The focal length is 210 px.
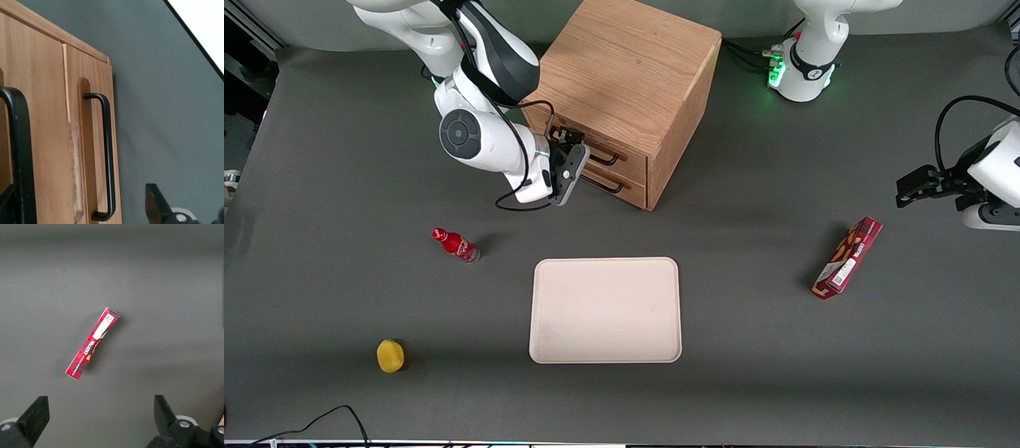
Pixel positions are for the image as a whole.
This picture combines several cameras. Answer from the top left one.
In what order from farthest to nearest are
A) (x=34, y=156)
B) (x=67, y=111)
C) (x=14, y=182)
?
(x=67, y=111) → (x=34, y=156) → (x=14, y=182)

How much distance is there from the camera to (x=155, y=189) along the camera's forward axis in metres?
0.128

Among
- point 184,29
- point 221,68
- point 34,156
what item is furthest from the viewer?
point 184,29

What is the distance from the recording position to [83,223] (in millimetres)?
247

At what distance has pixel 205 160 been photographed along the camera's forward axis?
1.155 feet

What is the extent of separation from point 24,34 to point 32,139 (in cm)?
9.4

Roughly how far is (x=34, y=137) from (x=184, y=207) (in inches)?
11.96

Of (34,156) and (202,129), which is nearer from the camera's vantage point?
(34,156)

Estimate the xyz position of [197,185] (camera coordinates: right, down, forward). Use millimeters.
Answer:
(143, 125, 357)

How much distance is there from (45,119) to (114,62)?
9.51 inches

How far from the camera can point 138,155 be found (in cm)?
39.3

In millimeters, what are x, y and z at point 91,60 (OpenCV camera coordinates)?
(-31, -78, 313)

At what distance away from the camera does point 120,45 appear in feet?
1.305

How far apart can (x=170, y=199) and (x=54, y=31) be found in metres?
0.332

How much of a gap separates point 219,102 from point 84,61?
221 mm

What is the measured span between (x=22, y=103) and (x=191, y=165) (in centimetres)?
31.5

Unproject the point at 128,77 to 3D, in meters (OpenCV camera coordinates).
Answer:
(0.030, -0.064, 0.395)

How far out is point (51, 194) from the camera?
0.195m

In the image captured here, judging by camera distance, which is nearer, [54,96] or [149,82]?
[54,96]

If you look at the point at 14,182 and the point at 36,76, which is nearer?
the point at 14,182

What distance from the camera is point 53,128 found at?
0.680ft

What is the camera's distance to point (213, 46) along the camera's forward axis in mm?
338

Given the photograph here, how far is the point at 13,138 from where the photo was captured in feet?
0.394
